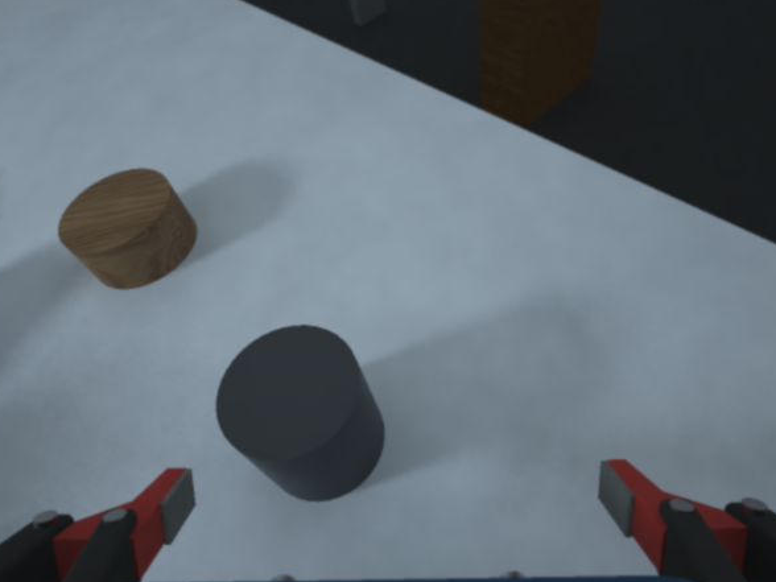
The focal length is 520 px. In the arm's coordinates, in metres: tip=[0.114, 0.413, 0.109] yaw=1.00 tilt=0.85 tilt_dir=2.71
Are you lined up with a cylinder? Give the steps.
Cylinder: at (302, 412)
Spot straight below the gripper: (412, 514)
Offset right in the image ≈ -0.025 m
Offset up in the image ≈ 0.018 m
Image right, in the arm's axes = (cos(yaw), sin(yaw)) = (cos(1.00), sin(1.00)) = (0.540, 0.841)
Image up, in the arm's axes = (-sin(yaw), cos(yaw)) = (-0.841, 0.540)
Move = offset right × image right + offset up × image up = -0.025 × (0.540, 0.841) + 0.018 × (-0.841, 0.540) = (-0.029, -0.011) m
New position = tip + move = (0.114, 0.413) + (-0.029, -0.011) = (0.085, 0.402) m
Length of the move = √((-0.029)² + (-0.011)²) = 0.031 m
Lined up (within 0.02 m)? 0.031 ≥ 0.02, so no
